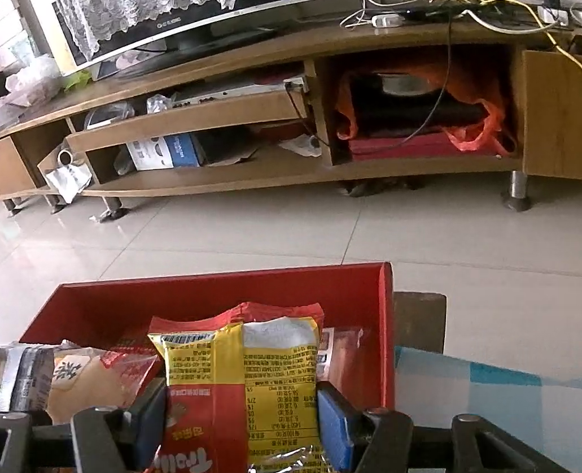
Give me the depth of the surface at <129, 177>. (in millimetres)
Approximately 1130mm.
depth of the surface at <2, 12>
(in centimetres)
Around 124.3cm.
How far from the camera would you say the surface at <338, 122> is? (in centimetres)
Roughly 83.3cm.
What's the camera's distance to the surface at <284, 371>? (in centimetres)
Maybe 13.4cm.
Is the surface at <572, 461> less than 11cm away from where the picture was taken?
no
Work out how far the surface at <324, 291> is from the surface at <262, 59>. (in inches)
The distance is about 24.7in.
